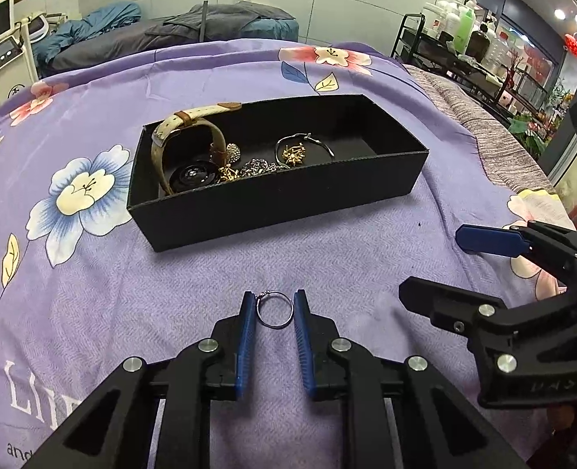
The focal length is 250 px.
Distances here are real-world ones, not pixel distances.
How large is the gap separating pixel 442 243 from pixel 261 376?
0.144m

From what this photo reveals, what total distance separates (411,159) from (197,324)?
165 millimetres

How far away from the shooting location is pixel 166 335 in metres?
0.111

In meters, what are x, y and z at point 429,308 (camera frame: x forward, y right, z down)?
(0.099, 0.065, 0.034)

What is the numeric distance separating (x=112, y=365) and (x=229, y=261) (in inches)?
3.55

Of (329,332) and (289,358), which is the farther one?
(289,358)

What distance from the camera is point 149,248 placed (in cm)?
14.1

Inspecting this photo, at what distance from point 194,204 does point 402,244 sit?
0.421 feet

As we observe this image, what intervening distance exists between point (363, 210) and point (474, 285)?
3.82 inches

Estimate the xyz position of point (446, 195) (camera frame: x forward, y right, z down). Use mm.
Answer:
(177, 131, -32)

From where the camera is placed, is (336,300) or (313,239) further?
(313,239)

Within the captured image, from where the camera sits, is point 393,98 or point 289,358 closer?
point 289,358

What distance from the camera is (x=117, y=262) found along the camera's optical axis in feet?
0.430

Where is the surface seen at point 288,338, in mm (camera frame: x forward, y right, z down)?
(117, 0, 51)

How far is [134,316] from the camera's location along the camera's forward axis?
0.369ft

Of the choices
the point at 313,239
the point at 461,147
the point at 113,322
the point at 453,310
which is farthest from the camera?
the point at 461,147

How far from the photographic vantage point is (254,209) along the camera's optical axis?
0.465 ft

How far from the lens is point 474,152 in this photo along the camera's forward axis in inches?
10.52

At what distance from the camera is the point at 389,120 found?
179 mm

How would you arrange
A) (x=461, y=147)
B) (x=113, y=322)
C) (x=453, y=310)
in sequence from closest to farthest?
(x=453, y=310)
(x=113, y=322)
(x=461, y=147)

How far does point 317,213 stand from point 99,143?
9.68 inches

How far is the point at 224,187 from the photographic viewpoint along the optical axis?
0.122 m

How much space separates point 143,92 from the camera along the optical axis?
10.84 inches
